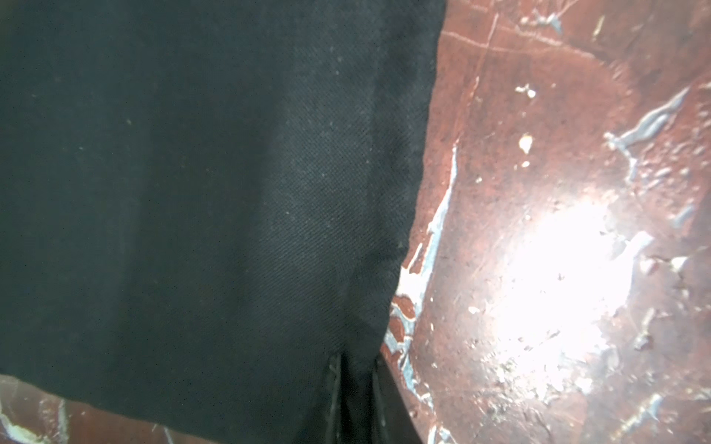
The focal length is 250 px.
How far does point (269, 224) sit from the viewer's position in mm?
96

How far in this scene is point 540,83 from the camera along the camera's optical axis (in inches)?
3.14

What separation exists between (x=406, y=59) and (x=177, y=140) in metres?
0.093

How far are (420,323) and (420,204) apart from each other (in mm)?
43

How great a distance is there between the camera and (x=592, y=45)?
0.076 metres

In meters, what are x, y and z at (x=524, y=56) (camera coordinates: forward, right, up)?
(0.080, 0.054, 0.049)

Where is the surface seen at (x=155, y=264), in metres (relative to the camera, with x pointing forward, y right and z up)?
(0.108, -0.087, -0.018)

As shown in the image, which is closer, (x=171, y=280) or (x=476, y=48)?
(x=476, y=48)

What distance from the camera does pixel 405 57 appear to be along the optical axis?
84 mm

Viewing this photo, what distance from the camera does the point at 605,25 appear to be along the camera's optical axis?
0.075 meters

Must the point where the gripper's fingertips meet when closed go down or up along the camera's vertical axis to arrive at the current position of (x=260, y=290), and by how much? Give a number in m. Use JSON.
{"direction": "up", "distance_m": 0.024}

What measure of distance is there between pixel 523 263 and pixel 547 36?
0.226 ft

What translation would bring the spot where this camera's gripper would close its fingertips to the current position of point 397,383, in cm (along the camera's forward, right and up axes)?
(0.5, 1.7, -1.1)

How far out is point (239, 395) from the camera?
0.356ft

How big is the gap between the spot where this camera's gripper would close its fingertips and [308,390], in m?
0.024

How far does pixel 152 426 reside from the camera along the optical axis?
0.124 meters

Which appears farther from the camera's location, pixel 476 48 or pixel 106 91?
pixel 106 91

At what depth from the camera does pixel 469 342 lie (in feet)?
0.307

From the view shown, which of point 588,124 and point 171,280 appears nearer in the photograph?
point 588,124

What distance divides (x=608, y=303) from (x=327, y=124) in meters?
0.113

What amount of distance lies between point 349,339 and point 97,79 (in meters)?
0.143

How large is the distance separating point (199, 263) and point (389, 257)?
0.079m

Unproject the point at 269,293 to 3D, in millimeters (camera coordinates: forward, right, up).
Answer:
(100, -34, -27)

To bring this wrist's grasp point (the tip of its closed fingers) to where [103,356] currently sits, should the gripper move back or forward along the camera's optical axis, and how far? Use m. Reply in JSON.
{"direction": "forward", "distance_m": 0.023}

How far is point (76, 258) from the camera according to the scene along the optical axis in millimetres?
115
